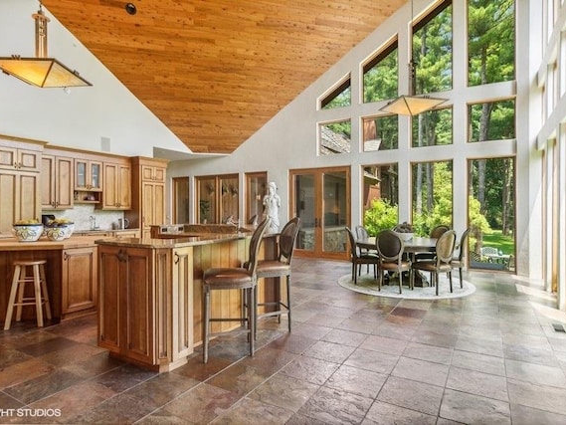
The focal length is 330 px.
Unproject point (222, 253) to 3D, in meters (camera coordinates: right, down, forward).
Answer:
(-0.61, 0.41, 3.37)

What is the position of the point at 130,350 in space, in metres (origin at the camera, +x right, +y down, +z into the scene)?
(-1.22, 1.11, 2.71)

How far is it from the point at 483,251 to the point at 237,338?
582cm

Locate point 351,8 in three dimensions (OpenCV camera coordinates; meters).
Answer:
(1.47, -4.34, 7.04)

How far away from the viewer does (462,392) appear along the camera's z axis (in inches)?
89.0

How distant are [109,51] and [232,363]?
6.71 m

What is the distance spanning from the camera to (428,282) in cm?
574

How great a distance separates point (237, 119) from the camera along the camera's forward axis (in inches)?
357

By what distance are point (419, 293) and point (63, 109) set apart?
702 centimetres

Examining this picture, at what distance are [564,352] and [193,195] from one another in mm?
9936

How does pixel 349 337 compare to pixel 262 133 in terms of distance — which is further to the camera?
pixel 262 133

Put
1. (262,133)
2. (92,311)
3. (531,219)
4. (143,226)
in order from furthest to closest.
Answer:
(262,133) → (143,226) → (531,219) → (92,311)

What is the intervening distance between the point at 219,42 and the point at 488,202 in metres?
6.42

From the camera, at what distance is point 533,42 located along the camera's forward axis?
244 inches

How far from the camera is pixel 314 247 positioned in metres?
8.80

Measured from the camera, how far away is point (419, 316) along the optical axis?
3964 mm

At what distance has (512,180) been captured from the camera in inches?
255

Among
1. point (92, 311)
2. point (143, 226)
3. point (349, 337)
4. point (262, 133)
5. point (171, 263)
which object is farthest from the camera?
point (262, 133)

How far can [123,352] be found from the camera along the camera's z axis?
276cm

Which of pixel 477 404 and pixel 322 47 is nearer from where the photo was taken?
pixel 477 404

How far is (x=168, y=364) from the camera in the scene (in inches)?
104

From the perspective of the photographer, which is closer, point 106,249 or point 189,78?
point 106,249

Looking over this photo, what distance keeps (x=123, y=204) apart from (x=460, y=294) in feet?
22.0
